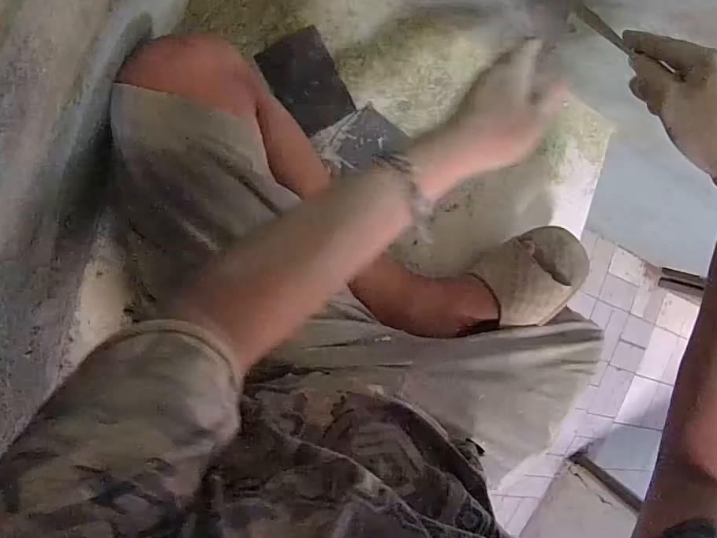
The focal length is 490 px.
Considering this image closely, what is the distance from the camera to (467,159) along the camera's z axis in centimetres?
31.7

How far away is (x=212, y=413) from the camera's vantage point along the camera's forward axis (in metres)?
0.233

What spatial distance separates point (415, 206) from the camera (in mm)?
330

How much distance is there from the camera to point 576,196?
632 millimetres

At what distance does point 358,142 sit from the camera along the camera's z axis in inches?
21.18

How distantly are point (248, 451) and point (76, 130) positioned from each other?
25.8 cm

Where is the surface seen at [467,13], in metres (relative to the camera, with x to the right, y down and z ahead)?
(0.129, -0.283, 0.482)

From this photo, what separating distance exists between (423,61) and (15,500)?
57.3 cm

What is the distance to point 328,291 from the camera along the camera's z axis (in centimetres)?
34.4

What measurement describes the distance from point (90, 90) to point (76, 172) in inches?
2.89

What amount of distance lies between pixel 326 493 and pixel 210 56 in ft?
1.106

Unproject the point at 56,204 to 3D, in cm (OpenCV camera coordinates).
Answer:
(-23.0, -4.7, 31.8)

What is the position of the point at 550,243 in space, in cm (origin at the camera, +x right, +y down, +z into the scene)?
(23.0, -2.7, 55.0)

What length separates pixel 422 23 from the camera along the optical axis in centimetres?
52.7

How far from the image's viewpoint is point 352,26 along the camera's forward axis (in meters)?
0.518

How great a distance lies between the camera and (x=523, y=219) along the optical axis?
612 millimetres
